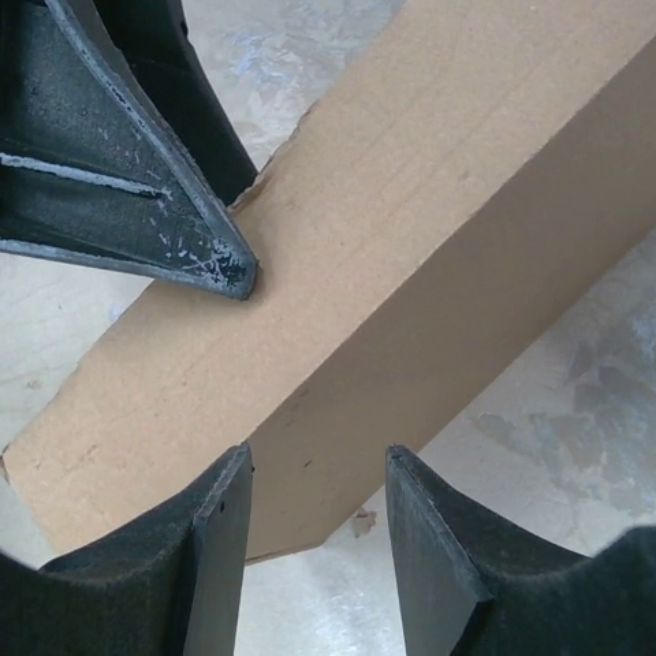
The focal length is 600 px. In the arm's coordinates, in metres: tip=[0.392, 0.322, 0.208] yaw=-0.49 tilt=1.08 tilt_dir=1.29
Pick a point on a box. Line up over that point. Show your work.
Box: at (470, 178)
Spot straight below the gripper: (448, 460)
Error right in the picture ≈ 0.040 m
Error up in the picture ≈ 0.067 m
Picture right, in the arm's axes = (cos(yaw), sin(yaw)) = (cos(-0.49), sin(-0.49)) = (0.882, -0.471)
Picture up, in the arm's axes = (-sin(yaw), cos(yaw)) = (0.471, 0.882)
Move = error right × picture right + error up × picture up = 0.040 × (0.882, -0.471) + 0.067 × (0.471, 0.882) = (0.067, 0.040) m
Goal = tip + move = (0.392, 0.322) + (0.067, 0.040) = (0.459, 0.362) m
Distance to move = √(0.067² + 0.040²) = 0.078 m
Lined up before moving (within 0.02 m)? 0.078 ≥ 0.02, so no
